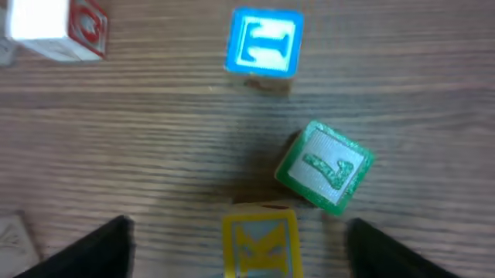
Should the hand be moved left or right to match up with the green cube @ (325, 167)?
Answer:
right
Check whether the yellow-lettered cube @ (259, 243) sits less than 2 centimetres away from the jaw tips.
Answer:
yep
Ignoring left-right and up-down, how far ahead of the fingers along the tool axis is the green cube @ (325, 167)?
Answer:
1.3 centimetres
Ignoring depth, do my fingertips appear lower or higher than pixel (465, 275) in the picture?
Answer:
higher
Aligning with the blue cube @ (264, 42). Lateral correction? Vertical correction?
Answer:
0.8 centimetres to the right, 6.4 centimetres up
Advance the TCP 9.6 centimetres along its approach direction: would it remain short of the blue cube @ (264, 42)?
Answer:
nope
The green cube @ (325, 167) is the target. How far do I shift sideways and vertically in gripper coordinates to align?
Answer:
3.1 centimetres to the right, 2.0 centimetres up
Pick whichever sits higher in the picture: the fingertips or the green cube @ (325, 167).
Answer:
the green cube @ (325, 167)
